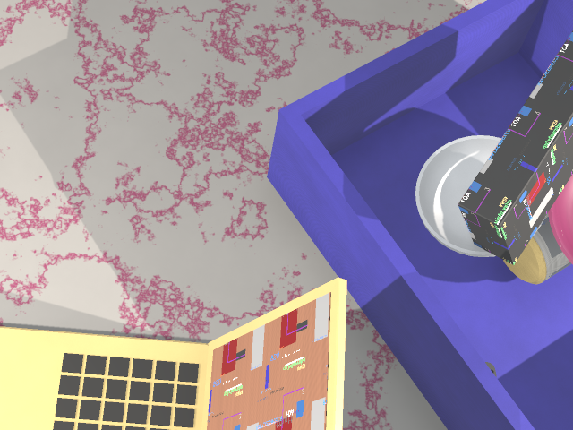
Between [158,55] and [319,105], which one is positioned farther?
[158,55]

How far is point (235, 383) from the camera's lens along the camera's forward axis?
91.7cm

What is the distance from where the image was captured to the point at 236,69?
43.65 inches

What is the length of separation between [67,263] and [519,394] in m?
0.403

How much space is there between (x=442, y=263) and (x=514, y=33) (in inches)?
9.17

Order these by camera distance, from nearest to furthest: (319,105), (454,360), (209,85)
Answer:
(454,360) < (319,105) < (209,85)

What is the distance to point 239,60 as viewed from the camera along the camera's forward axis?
3.652 ft

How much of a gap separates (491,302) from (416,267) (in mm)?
72

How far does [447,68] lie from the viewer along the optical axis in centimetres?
106.6

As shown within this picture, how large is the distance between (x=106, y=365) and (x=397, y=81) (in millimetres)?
349

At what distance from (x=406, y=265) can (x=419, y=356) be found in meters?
0.089

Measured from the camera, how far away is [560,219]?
0.975 meters

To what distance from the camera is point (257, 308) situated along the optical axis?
3.301 feet

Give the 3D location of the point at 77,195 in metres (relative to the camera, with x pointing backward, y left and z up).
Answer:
(-1.035, 0.185, 0.017)

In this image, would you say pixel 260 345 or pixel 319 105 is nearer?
pixel 260 345

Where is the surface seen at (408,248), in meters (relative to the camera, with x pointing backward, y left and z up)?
(-1.042, -0.109, -0.030)

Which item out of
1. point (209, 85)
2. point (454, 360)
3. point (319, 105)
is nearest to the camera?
point (454, 360)

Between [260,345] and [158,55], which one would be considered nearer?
[260,345]

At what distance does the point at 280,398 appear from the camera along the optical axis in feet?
2.802

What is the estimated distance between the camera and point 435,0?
1167 millimetres

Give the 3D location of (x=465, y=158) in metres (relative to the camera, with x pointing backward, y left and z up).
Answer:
(-1.010, -0.155, 0.049)

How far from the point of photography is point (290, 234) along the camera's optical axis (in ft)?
3.411

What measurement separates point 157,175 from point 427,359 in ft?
0.978
